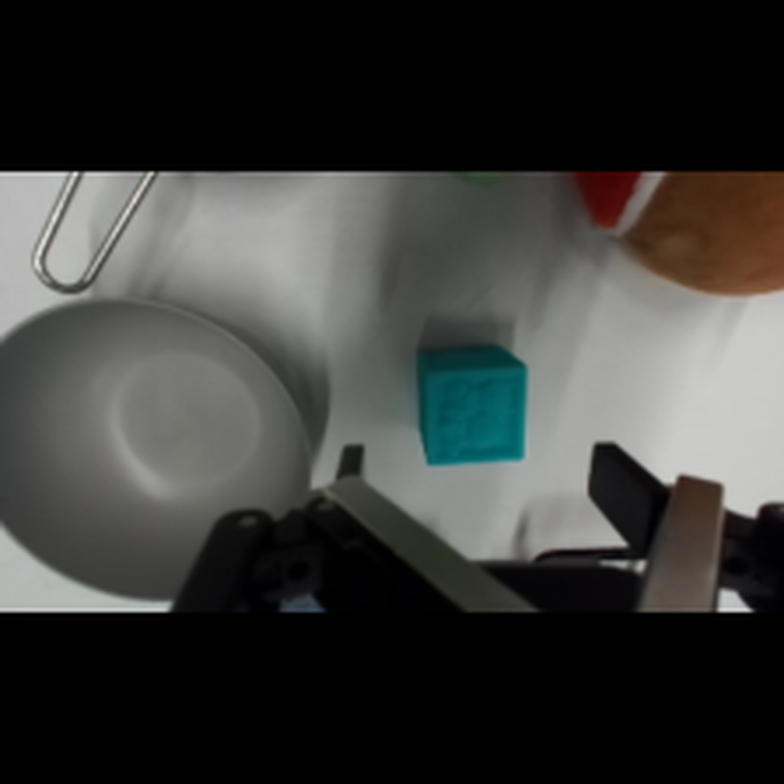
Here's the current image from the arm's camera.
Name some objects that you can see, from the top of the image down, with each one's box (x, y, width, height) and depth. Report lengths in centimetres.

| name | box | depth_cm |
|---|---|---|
| brown round object | [626, 172, 158, 122] | 19.5 |
| gray bowl | [0, 301, 312, 301] | 27.2 |
| teal cube block | [416, 346, 112, 120] | 23.3 |

